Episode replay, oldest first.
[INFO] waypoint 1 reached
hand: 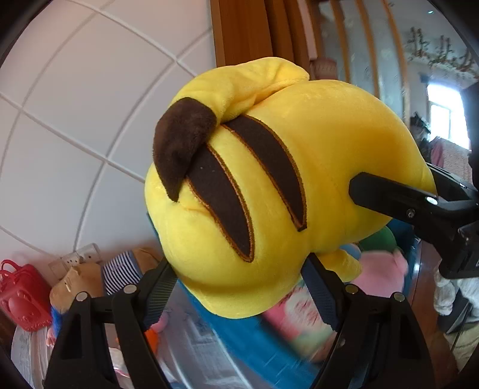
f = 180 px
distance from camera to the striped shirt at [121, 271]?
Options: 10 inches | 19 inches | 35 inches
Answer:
19 inches
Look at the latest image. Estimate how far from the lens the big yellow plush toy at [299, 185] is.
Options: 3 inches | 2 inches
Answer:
3 inches
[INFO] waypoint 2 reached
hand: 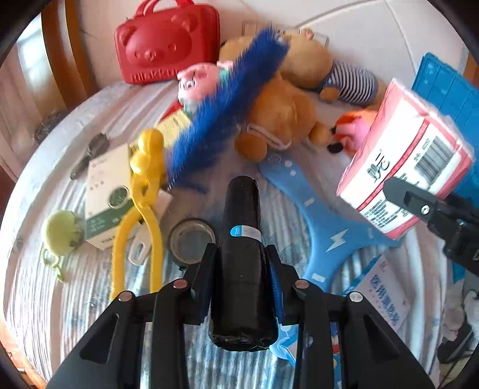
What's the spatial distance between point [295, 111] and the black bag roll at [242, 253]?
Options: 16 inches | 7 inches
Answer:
7 inches
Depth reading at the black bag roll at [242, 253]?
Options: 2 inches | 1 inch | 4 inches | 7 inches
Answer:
4 inches
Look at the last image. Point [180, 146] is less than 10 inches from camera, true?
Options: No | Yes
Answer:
Yes
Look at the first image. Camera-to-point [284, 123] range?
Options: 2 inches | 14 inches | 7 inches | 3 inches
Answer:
3 inches
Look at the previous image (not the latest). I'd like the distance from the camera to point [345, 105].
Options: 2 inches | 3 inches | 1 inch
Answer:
3 inches
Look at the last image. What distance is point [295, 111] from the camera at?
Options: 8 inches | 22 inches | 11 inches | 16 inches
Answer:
8 inches
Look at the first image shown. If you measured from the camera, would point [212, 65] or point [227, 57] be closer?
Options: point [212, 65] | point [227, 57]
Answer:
point [227, 57]
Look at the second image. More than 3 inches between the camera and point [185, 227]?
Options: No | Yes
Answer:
Yes
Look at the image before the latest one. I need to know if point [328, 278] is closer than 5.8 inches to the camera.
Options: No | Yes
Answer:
Yes
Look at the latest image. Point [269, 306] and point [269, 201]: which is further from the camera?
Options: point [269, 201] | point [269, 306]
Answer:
point [269, 201]
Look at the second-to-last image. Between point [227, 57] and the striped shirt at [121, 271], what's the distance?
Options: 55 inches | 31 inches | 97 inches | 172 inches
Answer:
31 inches
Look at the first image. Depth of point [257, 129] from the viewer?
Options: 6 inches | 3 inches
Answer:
3 inches
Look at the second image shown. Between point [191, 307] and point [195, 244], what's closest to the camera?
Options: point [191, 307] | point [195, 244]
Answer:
point [191, 307]
